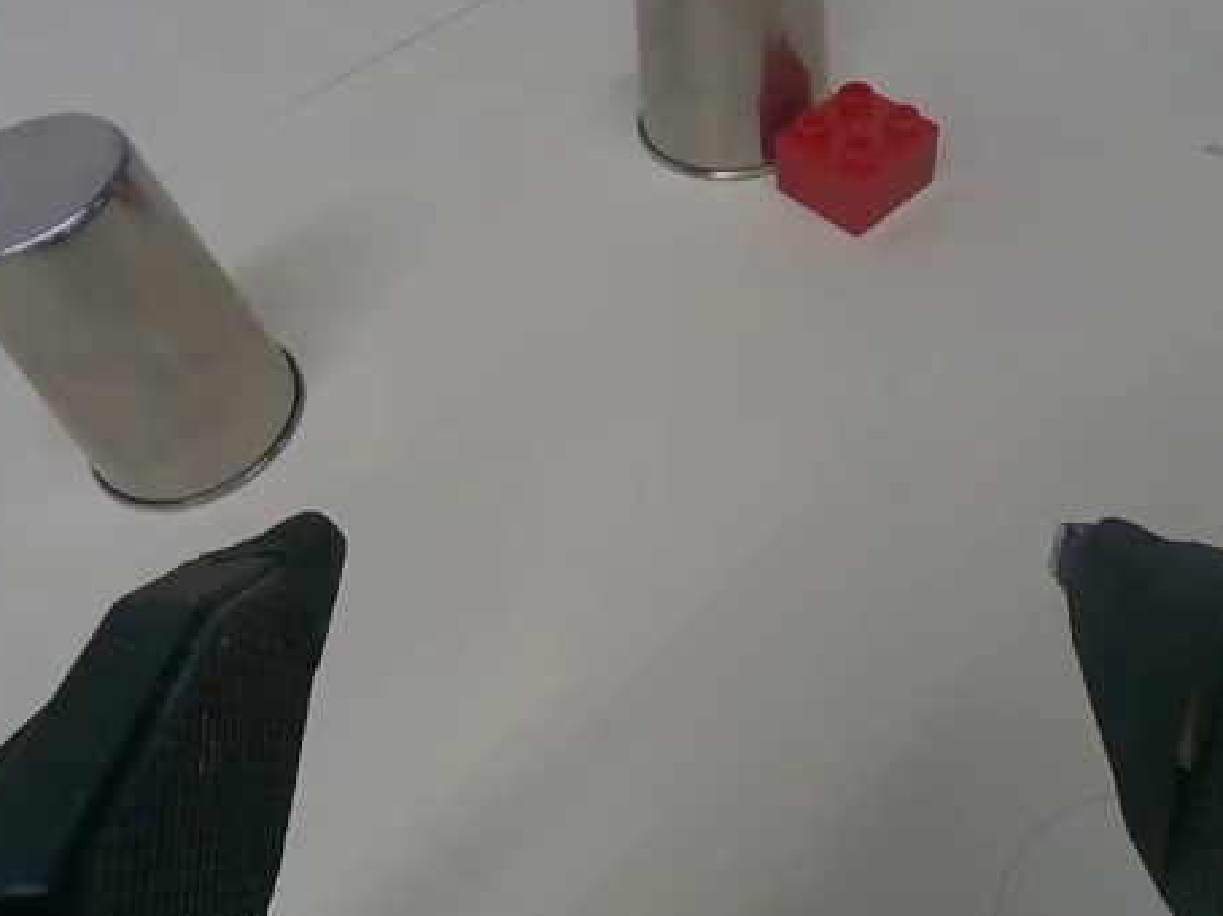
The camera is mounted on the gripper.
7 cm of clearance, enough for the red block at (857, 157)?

Yes

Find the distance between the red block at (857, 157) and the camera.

27.6 cm

